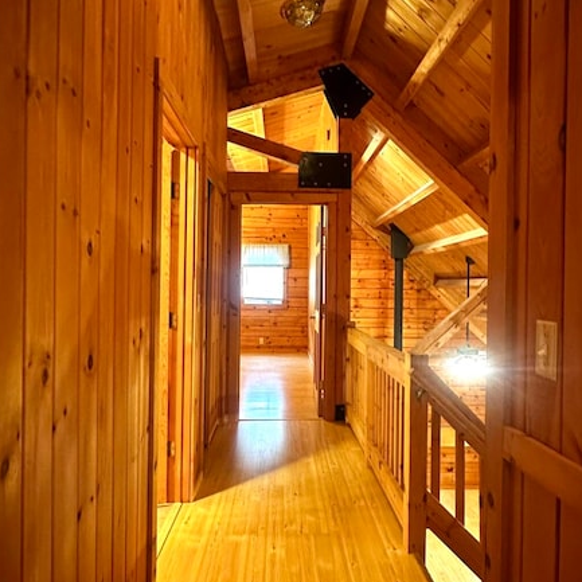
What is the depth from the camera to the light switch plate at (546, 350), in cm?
109.5
